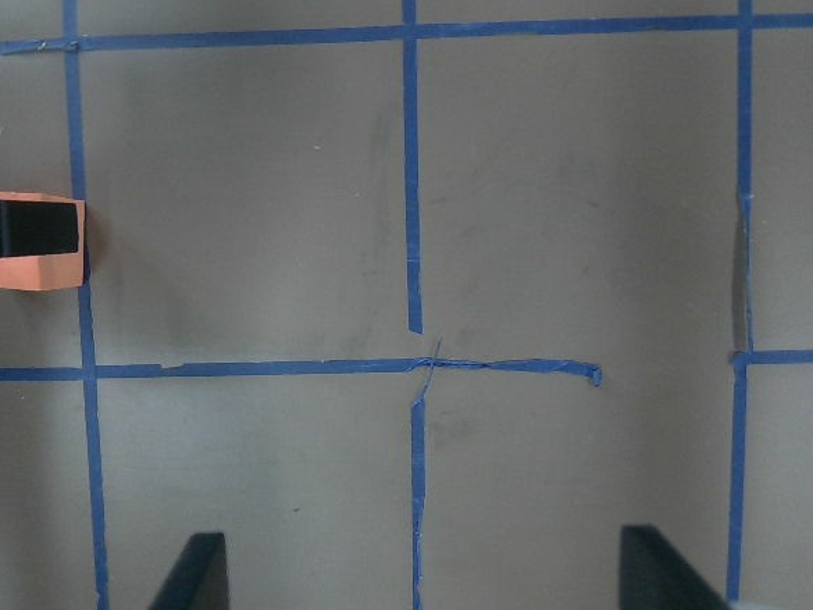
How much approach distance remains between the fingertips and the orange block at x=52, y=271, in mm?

About 275 millimetres

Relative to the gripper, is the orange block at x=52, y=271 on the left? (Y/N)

Y

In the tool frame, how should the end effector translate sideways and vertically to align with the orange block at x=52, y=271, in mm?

Left by 228 millimetres / up by 56 millimetres

